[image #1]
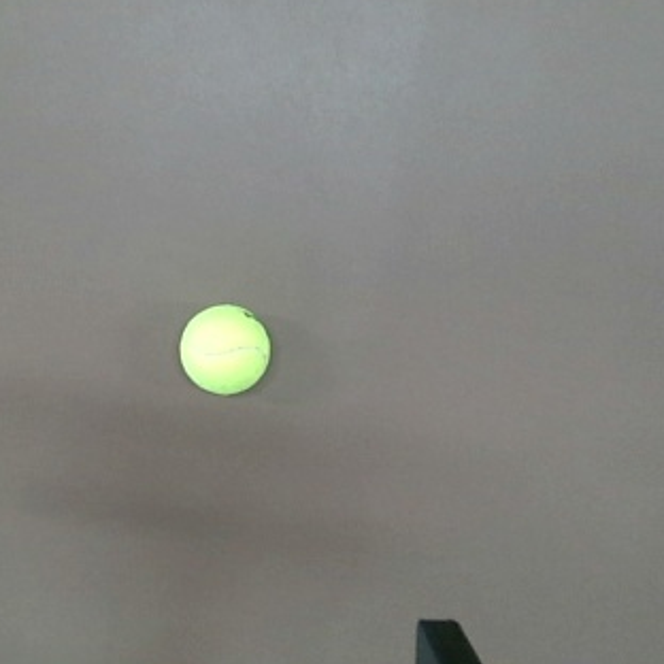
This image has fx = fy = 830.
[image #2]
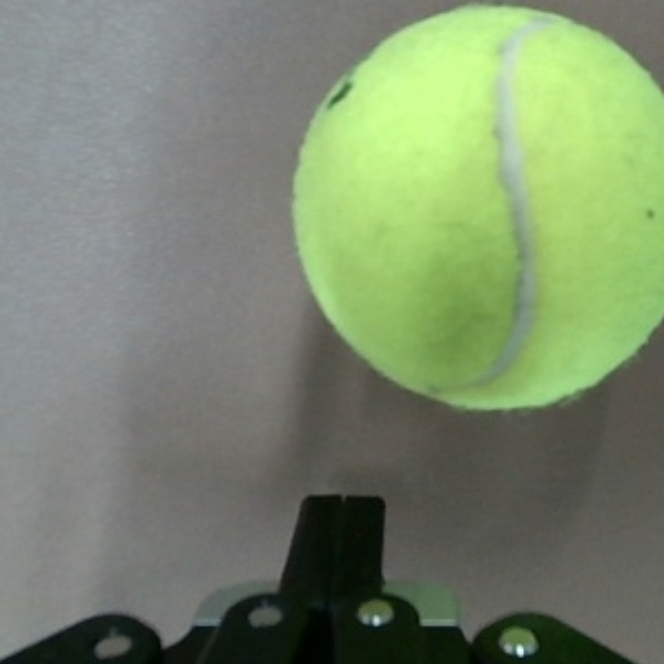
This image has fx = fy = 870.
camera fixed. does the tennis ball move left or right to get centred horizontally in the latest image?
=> Left
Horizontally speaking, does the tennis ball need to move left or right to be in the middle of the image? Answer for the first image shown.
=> Right
